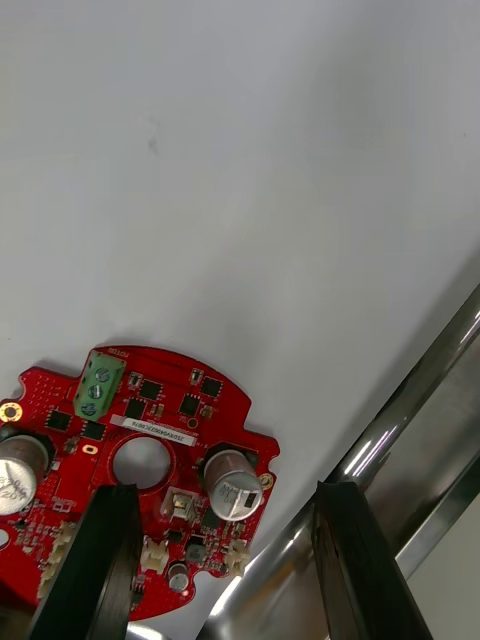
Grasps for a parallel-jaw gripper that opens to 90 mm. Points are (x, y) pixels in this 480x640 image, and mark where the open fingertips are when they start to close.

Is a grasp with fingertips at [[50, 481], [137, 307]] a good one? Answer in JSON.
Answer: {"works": false, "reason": "blocked"}

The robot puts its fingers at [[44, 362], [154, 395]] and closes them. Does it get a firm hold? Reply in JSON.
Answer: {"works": true}

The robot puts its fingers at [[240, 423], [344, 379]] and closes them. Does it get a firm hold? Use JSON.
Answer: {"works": false, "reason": "misses"}

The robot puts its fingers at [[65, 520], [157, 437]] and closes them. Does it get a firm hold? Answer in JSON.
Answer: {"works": false, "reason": "misses"}

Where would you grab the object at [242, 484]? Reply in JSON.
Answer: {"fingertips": [[171, 500], [280, 448]]}

